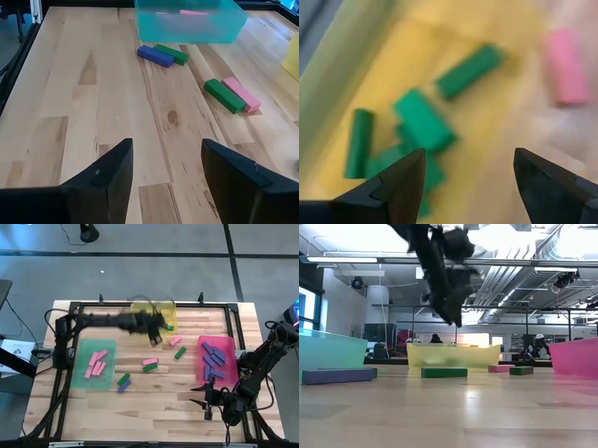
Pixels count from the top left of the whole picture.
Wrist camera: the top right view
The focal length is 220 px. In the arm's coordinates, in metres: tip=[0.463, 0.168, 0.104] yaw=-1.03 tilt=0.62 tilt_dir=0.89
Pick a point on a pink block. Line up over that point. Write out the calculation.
Pink block: at (565, 65)
Spot straight below the gripper: (490, 165)
Offset right in the image ≈ 0.076 m
Offset up in the image ≈ 0.091 m
Image right, in the arm's axes = (cos(yaw), sin(yaw)) = (cos(-1.03), sin(-1.03)) = (0.515, -0.857)
Image up, in the arm's axes = (-sin(yaw), cos(yaw)) = (0.857, 0.515)
Move = offset right × image right + offset up × image up = 0.076 × (0.515, -0.857) + 0.091 × (0.857, 0.515) = (0.117, -0.018) m
New position = tip + move = (0.463, 0.168) + (0.117, -0.018) = (0.580, 0.150) m
Length of the move = √(0.117² + (-0.018)²) = 0.118 m
Lined up to begin with (within 0.02 m)? 0.118 ≥ 0.02, so no
